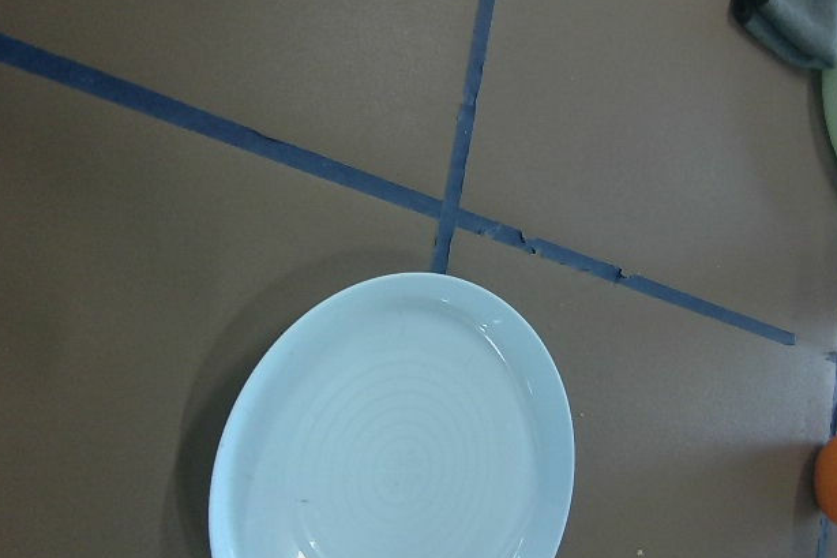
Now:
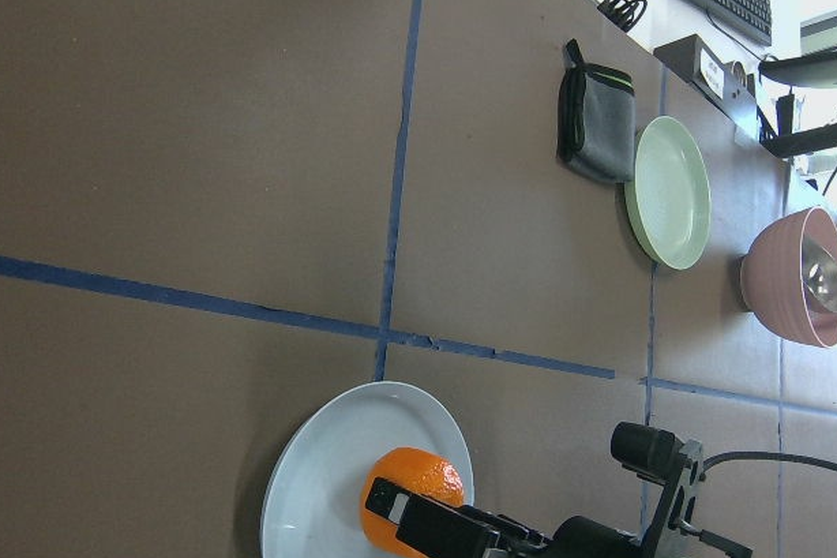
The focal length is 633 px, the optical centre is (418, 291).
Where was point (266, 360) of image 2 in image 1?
[255, 216]
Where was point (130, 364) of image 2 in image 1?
[17, 177]
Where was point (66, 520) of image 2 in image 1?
out of view
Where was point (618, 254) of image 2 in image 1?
[808, 171]
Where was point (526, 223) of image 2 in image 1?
[679, 97]
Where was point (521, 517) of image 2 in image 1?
[644, 524]
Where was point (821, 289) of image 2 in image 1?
out of view
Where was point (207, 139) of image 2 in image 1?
out of view
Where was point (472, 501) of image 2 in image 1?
[571, 490]
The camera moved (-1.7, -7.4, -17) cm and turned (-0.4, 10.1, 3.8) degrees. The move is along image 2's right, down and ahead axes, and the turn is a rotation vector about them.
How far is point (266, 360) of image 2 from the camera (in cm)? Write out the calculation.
Match in image 1: (255, 216)
Lens distortion: small
With the camera's turn undone = (255, 216) rotated by (0.4, -10.1, -3.8) degrees = (124, 222)
Parallax in x = 124 − 266 = -142 px
Pixels from centre = 124 − 418 = -294 px
Depth = (focal length × move right − pixels from centre × move ahead) ÷ parallax = (633 × (-1.7) − (-294) × (-17)) ÷ (-142) = (-1076.1 − 4998) ÷ (-142) = -6074.1 ÷ (-142) = 42.8 cm
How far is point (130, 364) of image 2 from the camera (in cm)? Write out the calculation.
Match in image 1: (17, 177)
Lens distortion: small
With the camera's turn undone = (17, 177) rotated by (0.4, -10.1, -3.8) degrees = (-170, 190)
Parallax in x = -170 − 130 = -300 px
Pixels from centre = -170 − 418 = -588 px
Depth = (focal length × move right − pixels from centre × move ahead) ÷ parallax = (633 × (-1.7) − (-588) × (-17)) ÷ (-300) = (-1076.1 − 9996) ÷ (-300) = -11072.1 ÷ (-300) = 36.9 cm
